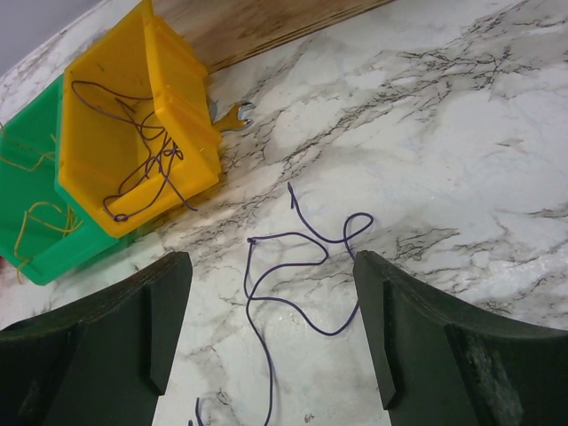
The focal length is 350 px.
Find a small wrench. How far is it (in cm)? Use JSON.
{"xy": [233, 122], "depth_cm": 33.8}
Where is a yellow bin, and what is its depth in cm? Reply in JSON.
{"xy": [115, 148], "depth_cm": 34.9}
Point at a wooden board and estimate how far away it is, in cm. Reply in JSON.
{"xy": [227, 31], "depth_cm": 37.1}
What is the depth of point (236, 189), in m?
0.314
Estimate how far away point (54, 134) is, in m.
0.390
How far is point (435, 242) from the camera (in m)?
0.225
